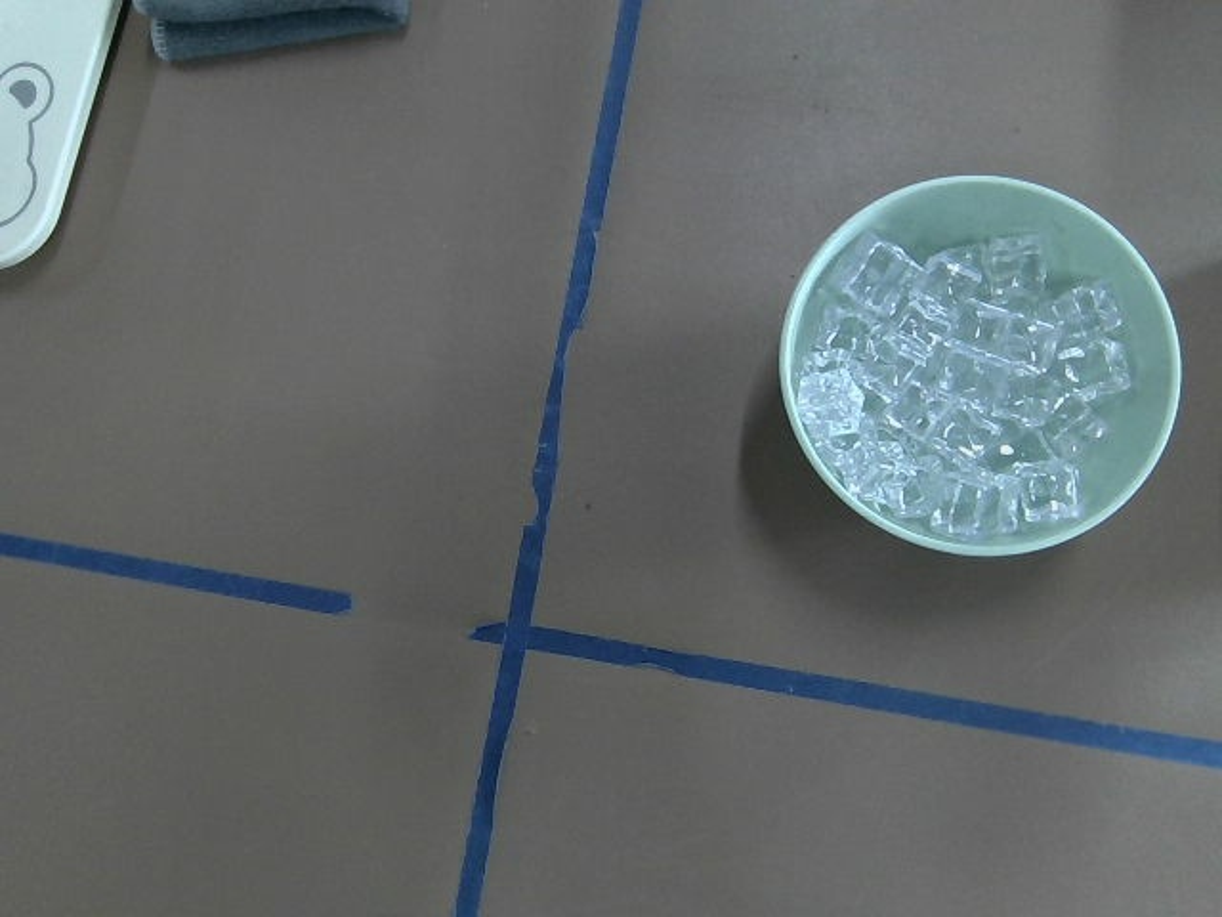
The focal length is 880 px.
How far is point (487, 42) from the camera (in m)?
0.40
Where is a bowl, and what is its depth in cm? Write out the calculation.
Pixel: (927, 218)
Endpoints: (779, 365), (1179, 365)
Size in the image = 1179 - 779 = 400 px
Physical size ~ 13.8 cm
Depth = focal length * physical size / size in the image = 880 * 13.8 / 400 = 30.4 cm
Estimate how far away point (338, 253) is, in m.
0.40
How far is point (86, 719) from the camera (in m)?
0.38
